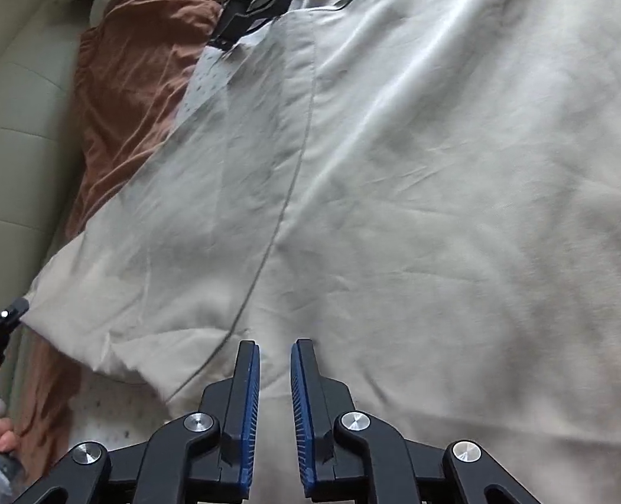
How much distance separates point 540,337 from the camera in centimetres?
8.8

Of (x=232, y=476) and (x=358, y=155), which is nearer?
(x=232, y=476)

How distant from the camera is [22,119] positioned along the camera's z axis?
1.941 ft

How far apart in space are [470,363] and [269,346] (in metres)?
0.086

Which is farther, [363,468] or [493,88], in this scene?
[493,88]

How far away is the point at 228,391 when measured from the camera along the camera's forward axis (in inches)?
3.72

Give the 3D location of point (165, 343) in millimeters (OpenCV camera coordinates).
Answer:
(-82, 52, 194)

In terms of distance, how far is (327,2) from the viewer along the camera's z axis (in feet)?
0.832

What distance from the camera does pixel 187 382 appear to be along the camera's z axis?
6.50 inches

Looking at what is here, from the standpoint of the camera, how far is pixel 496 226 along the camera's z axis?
111 mm

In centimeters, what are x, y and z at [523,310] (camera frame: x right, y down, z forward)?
(6.4, 1.7, 9.5)

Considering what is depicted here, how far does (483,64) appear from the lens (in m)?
0.136

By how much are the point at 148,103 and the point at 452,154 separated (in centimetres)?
46.2

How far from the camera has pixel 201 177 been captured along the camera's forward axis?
253 millimetres

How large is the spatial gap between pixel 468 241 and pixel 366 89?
10.5cm

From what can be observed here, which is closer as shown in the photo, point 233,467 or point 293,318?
point 233,467

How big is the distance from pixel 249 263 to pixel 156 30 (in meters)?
0.490

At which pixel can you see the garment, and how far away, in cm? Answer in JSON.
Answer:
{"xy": [444, 208], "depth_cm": 12.6}
